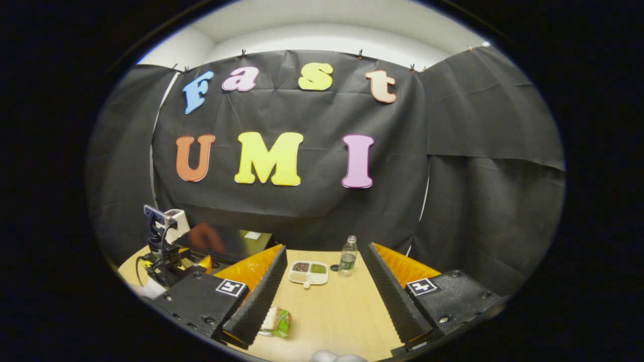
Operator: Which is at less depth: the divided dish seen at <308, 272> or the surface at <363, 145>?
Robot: the divided dish seen at <308, 272>
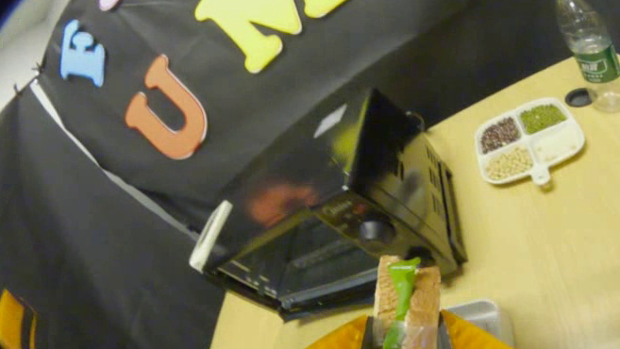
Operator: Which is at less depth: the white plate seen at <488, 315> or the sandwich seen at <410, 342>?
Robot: the sandwich
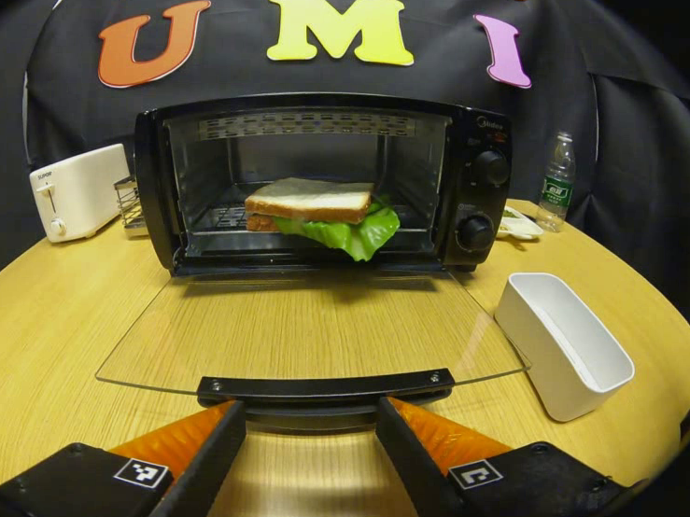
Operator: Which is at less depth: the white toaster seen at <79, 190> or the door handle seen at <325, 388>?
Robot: the door handle
